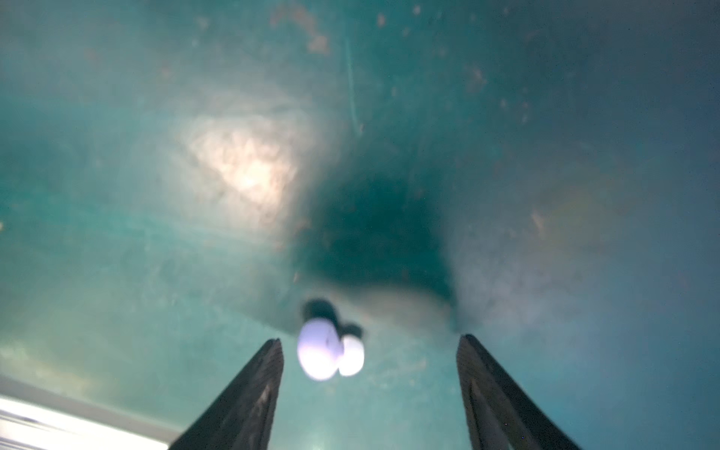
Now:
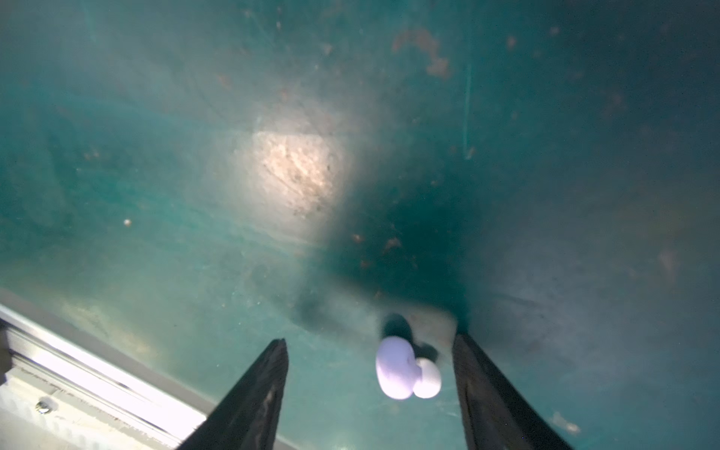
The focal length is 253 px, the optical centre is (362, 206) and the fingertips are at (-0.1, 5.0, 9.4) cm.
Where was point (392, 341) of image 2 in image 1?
[313, 324]
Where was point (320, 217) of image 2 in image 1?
[225, 202]
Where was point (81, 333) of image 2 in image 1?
out of view
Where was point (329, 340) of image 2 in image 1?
[254, 331]
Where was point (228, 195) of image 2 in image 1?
[120, 185]
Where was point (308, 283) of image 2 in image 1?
[223, 274]
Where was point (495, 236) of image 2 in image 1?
[397, 209]
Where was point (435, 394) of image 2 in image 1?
[359, 369]
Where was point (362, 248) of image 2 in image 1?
[273, 232]
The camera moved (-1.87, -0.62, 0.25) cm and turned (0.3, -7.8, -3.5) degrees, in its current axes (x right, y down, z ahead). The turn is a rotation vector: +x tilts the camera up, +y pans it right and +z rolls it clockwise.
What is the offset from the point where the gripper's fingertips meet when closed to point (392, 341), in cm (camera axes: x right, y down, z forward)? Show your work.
Same point in image 1: (313, 324)
Lens distortion: small
Without the rotation = (313, 324) rotated by (-0.3, 7.8, 3.5) degrees = (341, 321)
Disparity in x = 341 - 392 = -51 px
Pixels from centre = 341 - 362 = -21 px
Depth = (focal length × move right - pixels from centre × move ahead) / disparity = (253 × (-1.87) - (-21) × 0.25) / (-51) = (-473.11 - (-5.25)) / (-51) = -467.86 / (-51) = 9.2 cm
Right of the camera ≈ 1.1 cm
Down from the camera ≈ 4.6 cm
From the fingertips = (right, down, depth) - fingertips = (1.1, 4.6, 9.2) - (-0.1, 5.0, 9.4) = (1.2, -0.4, -0.2) cm
Between the fingers? yes
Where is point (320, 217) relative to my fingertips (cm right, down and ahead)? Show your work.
Same point in image 1: (225, 202)
Lens distortion: small
Without the rotation = (225, 202) rotated by (-0.3, 7.8, 3.5) degrees = (267, 197)
Disparity in x = 267 - 320 = -53 px
Pixels from centre = 267 - 362 = -95 px
Depth = (focal length × move right - pixels from centre × move ahead) / disparity = (253 × (-1.87) - (-95) × 0.25) / (-53) = (-473.11 - (-23.75)) / (-53) = -449.36 / (-53) = 8.5 cm
Right of the camera = (x - centre x) × depth / focal length = (320 - 362) × 8.5 / 253 = -1.4 cm
Down from the camera = (y - centre y) × depth / focal length = (217 - 206) × 8.5 / 253 = 0.4 cm
From the fingertips = (right, down, depth) - fingertips = (-1.4, 0.4, 8.5) - (-0.1, 5.0, 9.4) = (-1.3, -4.6, -0.9) cm
Between the fingers? no
